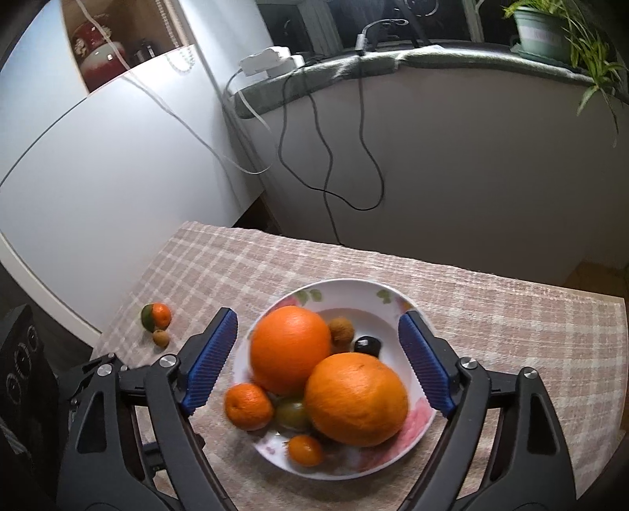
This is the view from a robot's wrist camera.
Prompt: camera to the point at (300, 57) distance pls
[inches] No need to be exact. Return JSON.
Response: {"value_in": 17}

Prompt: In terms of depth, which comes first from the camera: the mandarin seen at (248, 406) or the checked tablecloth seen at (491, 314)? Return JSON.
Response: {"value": "mandarin"}

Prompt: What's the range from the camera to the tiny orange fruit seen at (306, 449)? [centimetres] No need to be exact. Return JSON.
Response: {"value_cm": 12}

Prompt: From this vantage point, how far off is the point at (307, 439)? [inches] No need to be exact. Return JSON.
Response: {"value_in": 5}

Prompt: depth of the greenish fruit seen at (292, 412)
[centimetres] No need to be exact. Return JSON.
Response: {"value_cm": 15}

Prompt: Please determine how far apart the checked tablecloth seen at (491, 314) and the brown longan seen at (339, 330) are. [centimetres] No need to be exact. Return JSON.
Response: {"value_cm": 15}

